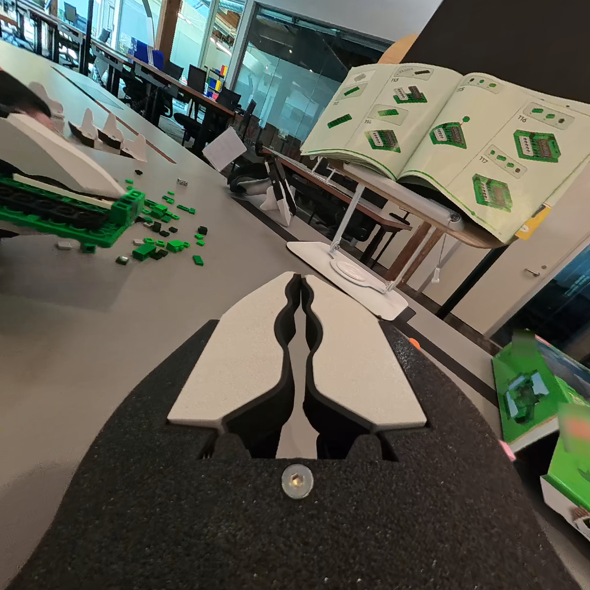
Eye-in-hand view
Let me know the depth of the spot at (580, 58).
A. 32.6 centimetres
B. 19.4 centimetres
A. 32.6 centimetres
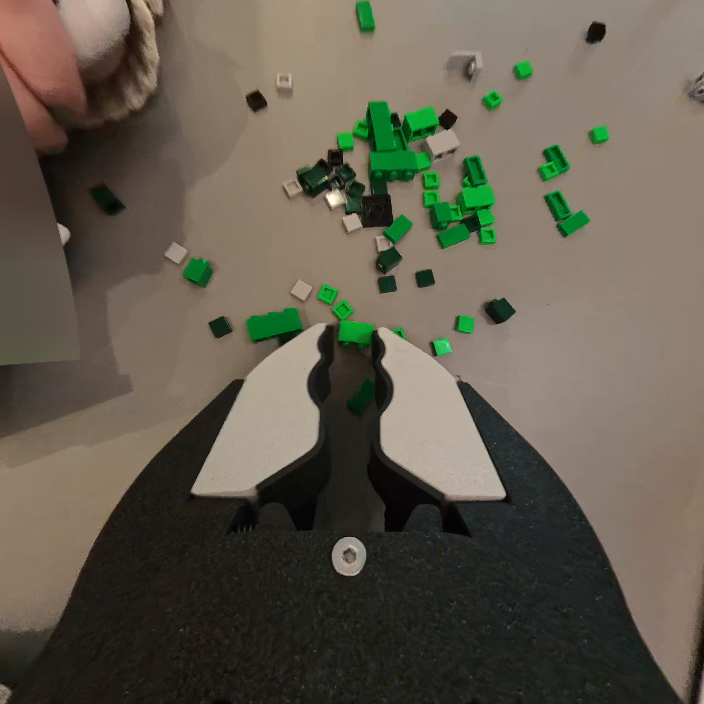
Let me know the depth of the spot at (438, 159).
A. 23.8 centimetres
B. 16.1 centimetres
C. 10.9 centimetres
B. 16.1 centimetres
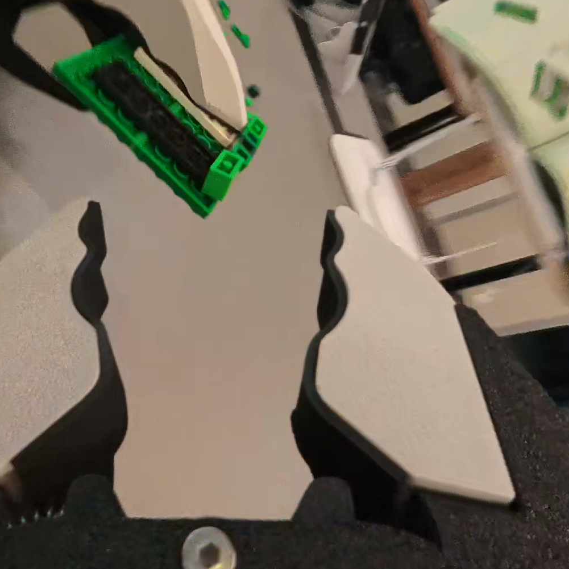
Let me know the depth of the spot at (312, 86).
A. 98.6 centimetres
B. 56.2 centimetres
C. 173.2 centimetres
B. 56.2 centimetres
